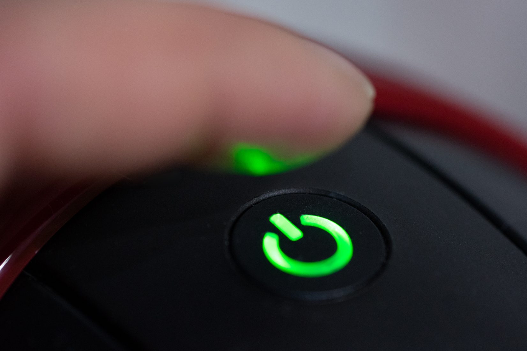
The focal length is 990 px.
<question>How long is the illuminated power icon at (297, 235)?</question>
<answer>10 mm</answer>
